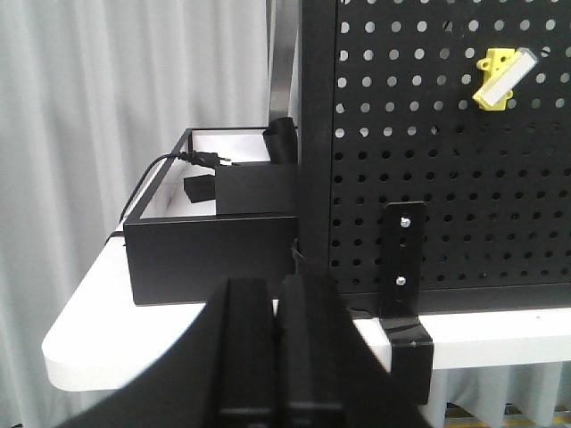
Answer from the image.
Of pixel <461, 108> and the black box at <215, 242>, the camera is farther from the black box at <215, 242>.
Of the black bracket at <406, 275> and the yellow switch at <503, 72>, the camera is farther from the black bracket.
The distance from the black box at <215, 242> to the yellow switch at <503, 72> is 9.0 inches.
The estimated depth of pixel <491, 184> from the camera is 12.1 inches.
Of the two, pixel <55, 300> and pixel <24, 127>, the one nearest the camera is pixel <24, 127>.
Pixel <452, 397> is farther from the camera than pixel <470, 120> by 38.7 inches.
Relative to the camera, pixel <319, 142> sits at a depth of 11.4 inches.
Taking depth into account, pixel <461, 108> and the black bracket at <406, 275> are 4.8 inches apart.
